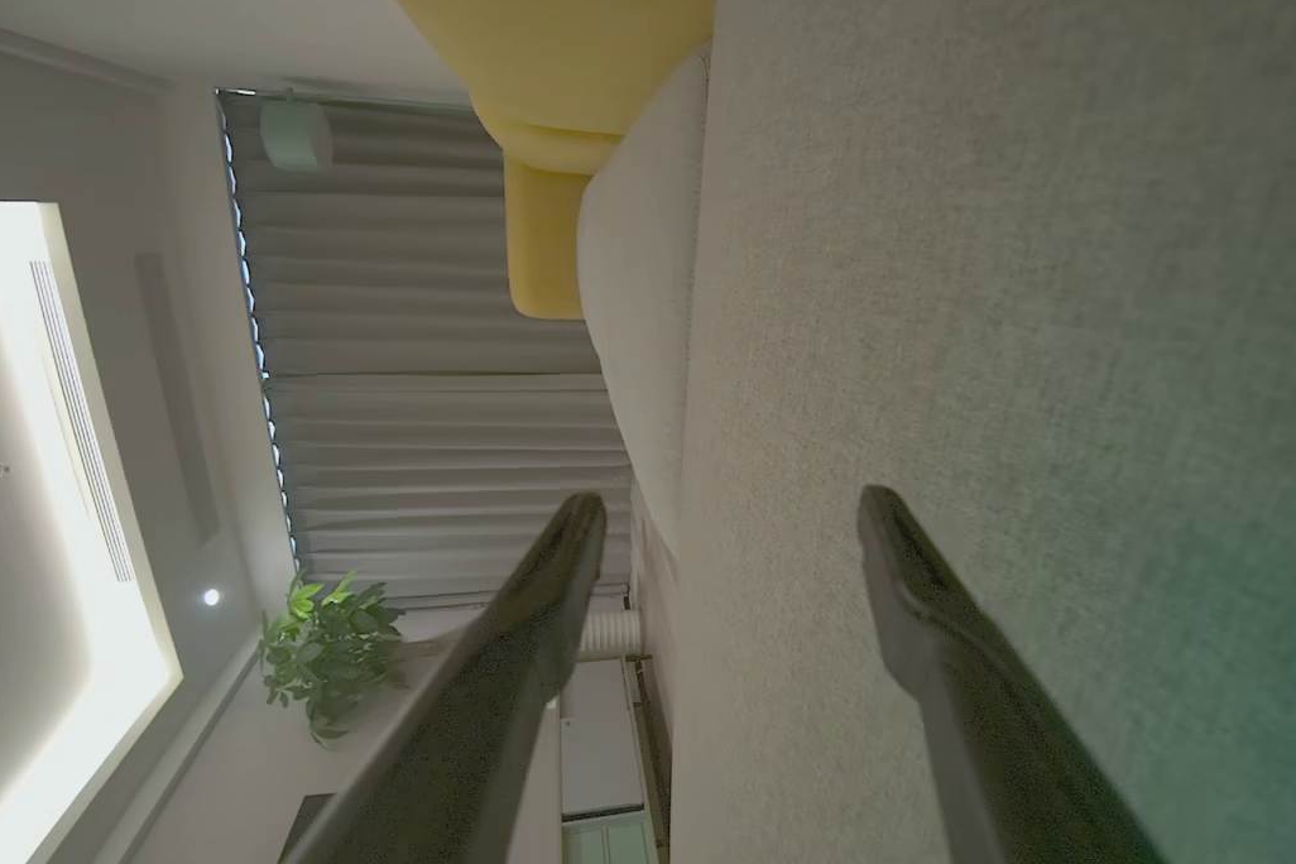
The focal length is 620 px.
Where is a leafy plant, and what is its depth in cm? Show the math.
Location: (325, 653)
Edge pixels: (268, 700), (383, 600)
Apparent size = sqrt((383 - 268)^2 + (700 - 600)^2) = 152 px
Physical size: about 74.0 cm
Distance from the camera = focal length * physical size / apparent size = 620 * 74.0 / 152 = 301.8 cm
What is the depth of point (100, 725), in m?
2.477
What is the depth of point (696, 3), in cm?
55.0
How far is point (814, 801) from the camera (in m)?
0.206
